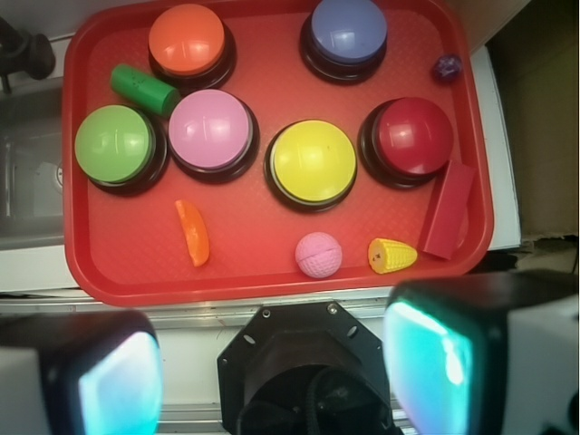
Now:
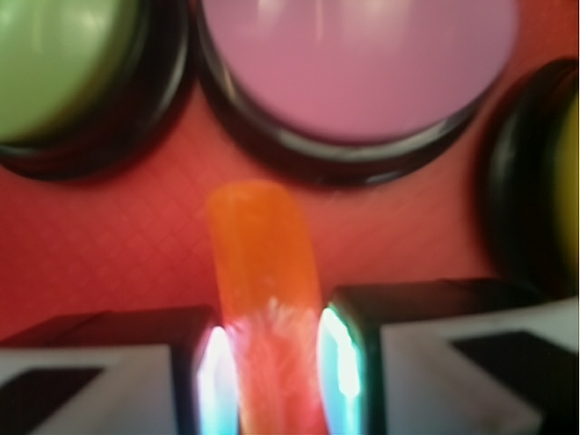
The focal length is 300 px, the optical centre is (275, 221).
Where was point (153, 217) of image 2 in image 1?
[161, 204]
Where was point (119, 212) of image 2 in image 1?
[147, 204]
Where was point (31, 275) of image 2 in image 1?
[112, 234]
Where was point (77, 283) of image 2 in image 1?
[133, 234]
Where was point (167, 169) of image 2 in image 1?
[164, 186]
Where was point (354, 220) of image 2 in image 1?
[234, 195]
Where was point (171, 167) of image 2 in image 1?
[166, 185]
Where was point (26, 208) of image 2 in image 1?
[109, 208]
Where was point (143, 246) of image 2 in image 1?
[158, 215]
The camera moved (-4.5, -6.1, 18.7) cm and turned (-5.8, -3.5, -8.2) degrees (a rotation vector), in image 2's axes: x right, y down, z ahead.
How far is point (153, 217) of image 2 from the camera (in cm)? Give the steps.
Match in image 1: (161, 204)
Lens distortion: small
Without the rotation = (161, 204) rotated by (5.8, 3.5, 8.2) degrees = (186, 159)
Parallax in y = 159 - 217 = -58 px
Pixels from centre = 159 - 221 = -62 px
Depth = (focal length * move down - pixels from centre * move ahead) / parallax = (300 * (-6.1) - (-62) * 18.7) / (-58) = (-1830 - (-1159.4)) / (-58) = -670.6 / (-58) = 11.6 cm
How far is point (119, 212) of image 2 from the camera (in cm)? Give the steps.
Match in image 1: (147, 204)
Lens distortion: small
Without the rotation = (147, 204) rotated by (5.8, 3.5, 8.2) degrees = (172, 157)
Parallax in y = 157 - 212 = -55 px
Pixels from centre = 157 - 221 = -64 px
Depth = (focal length * move down - pixels from centre * move ahead) / parallax = (300 * (-6.1) - (-64) * 18.7) / (-55) = (-1830 - (-1196.8)) / (-55) = -633.2 / (-55) = 11.5 cm
